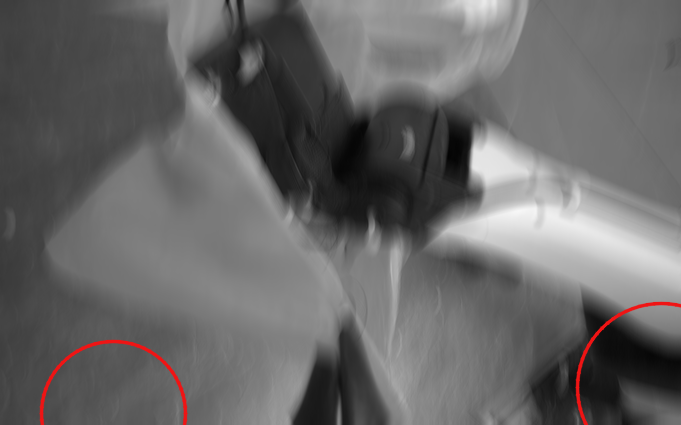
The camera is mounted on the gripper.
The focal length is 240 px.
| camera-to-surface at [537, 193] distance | 12.5 cm |
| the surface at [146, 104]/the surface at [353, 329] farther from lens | The surface at [146, 104] |
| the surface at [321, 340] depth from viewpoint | 8.4 cm |
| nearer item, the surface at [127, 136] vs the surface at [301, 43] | The surface at [301, 43] |
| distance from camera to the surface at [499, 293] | 44.8 cm |
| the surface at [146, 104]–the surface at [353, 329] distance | 41.4 cm |
